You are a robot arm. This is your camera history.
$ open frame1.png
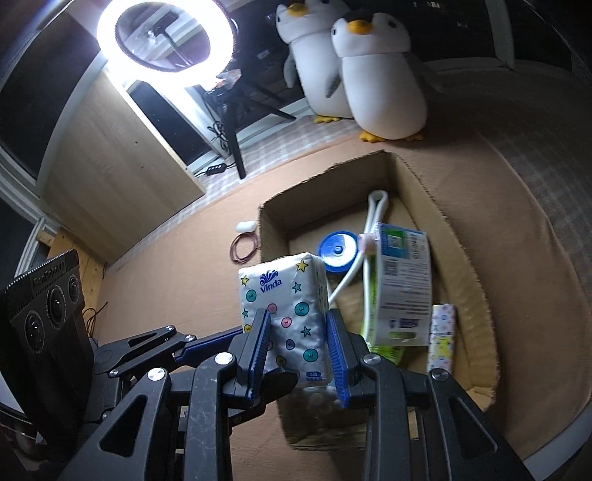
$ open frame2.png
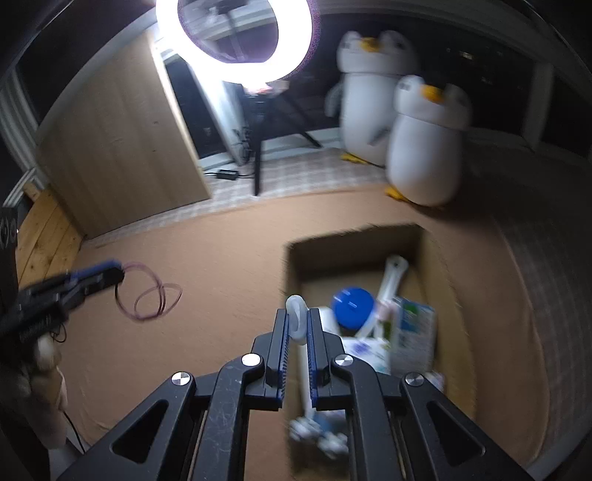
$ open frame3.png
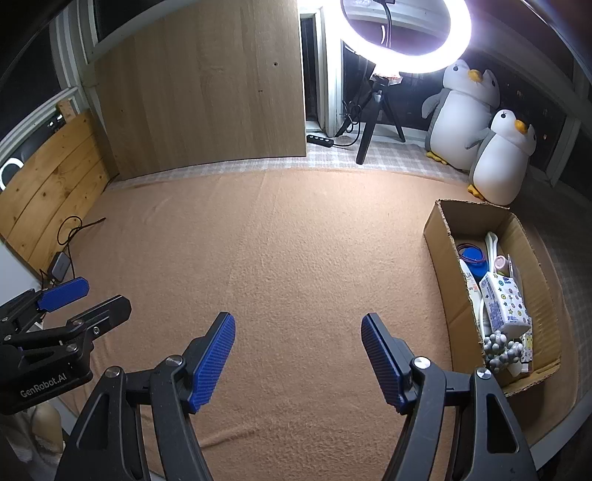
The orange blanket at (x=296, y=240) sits 32.0 cm from the camera.
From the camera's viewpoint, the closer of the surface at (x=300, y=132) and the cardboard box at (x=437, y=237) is the cardboard box at (x=437, y=237).
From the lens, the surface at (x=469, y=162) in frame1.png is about 22.8 cm away.
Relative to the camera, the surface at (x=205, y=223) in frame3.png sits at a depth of 35.7 cm.
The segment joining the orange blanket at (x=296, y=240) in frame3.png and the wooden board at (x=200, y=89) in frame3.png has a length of 39.1 cm.
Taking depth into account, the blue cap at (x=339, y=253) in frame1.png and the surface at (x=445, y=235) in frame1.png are 11.2 cm apart.
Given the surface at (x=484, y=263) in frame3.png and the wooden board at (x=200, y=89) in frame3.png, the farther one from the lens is the wooden board at (x=200, y=89) in frame3.png.
